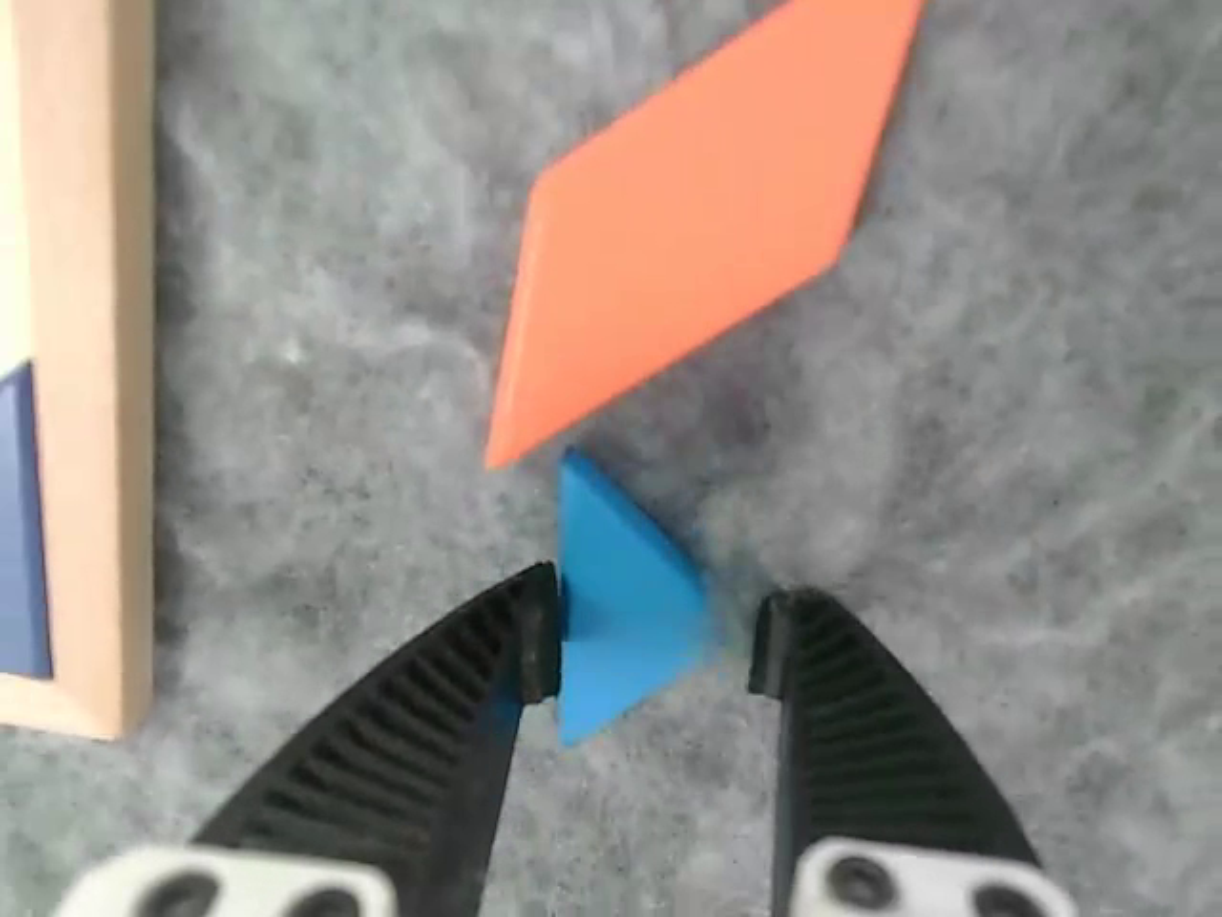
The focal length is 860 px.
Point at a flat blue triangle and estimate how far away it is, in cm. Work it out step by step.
Pixel: (615, 574)
Endpoints: (562, 597), (707, 597)
Apparent size = 707 - 562 = 145 px
Real size ≈ 2.0 cm
Distance = focal length * real size / apparent size = 860 * 2.0 / 145 = 11.9 cm
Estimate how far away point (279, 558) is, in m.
0.123
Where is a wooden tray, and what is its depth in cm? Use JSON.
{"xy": [79, 381], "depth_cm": 10.2}
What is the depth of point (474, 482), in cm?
11.8
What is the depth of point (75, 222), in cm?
9.5
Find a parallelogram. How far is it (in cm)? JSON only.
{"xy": [703, 213], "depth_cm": 9.3}
